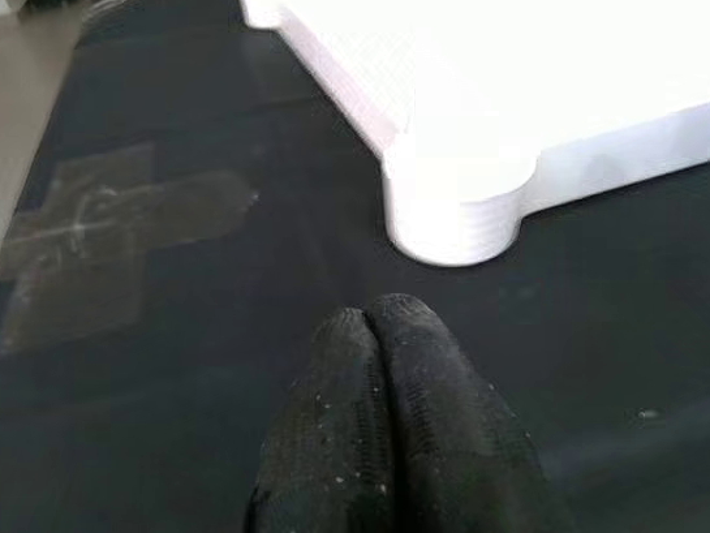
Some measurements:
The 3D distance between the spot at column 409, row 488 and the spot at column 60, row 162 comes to 14.4 in.
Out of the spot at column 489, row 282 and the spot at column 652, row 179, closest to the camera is the spot at column 489, row 282.
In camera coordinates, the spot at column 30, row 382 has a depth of 8.6 in.
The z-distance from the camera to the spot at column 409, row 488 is 2.4 in.
